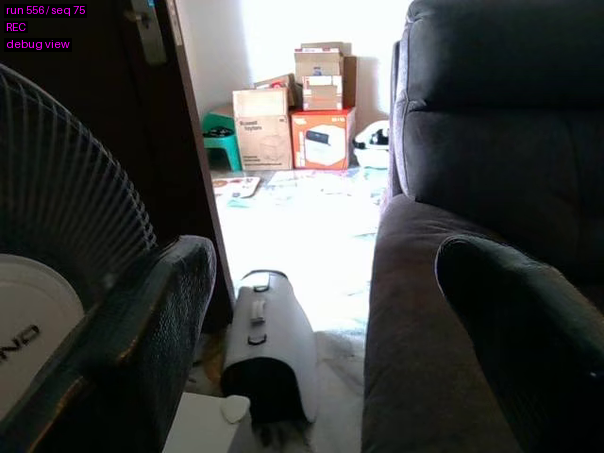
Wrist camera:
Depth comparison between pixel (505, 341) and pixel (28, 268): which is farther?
pixel (28, 268)
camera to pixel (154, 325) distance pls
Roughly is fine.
about 63 mm
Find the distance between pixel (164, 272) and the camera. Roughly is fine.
about 72 mm
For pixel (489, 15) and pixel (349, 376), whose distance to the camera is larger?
pixel (349, 376)
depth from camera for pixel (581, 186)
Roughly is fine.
about 665 mm
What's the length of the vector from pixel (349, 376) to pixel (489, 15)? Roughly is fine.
about 906 mm
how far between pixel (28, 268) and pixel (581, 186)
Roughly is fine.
about 793 mm
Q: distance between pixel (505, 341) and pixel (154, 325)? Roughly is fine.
about 66 mm
